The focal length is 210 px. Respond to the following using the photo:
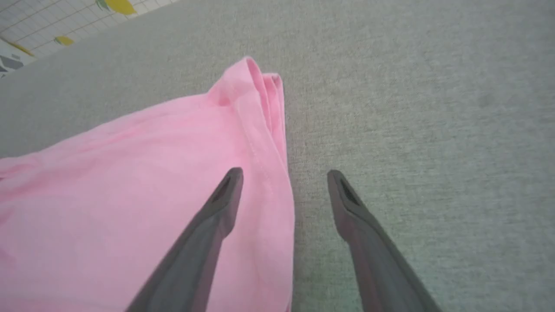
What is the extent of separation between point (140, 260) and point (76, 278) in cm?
4.7

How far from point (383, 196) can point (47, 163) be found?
9.52 inches

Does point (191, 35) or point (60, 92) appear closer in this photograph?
point (191, 35)

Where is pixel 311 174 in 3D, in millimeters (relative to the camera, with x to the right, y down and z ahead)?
(19, 11, 120)

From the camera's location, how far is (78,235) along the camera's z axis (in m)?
0.137

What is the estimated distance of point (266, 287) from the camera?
102mm

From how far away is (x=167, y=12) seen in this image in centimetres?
25.7

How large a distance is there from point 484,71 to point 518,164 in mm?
57

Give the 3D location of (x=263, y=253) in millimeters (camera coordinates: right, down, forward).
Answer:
(-7, 48, 105)

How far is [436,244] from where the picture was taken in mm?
94

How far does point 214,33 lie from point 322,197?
0.185m

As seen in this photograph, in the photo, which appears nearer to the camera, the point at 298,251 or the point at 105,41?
the point at 298,251

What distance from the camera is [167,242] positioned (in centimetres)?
12.2

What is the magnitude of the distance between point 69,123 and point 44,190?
3.17 inches

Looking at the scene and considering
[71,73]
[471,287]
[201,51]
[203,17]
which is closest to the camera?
[471,287]

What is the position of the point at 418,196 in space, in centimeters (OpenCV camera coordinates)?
(6.8, 2.0, 10.2)

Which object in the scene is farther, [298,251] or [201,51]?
[201,51]

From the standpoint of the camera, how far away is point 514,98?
0.353 feet

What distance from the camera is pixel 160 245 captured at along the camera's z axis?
0.399ft

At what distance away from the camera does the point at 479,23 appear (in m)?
0.132

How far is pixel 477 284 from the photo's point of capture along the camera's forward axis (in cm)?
8.5

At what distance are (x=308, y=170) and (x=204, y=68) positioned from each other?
0.131 m

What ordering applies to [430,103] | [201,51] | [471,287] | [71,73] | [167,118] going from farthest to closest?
[71,73]
[201,51]
[167,118]
[430,103]
[471,287]
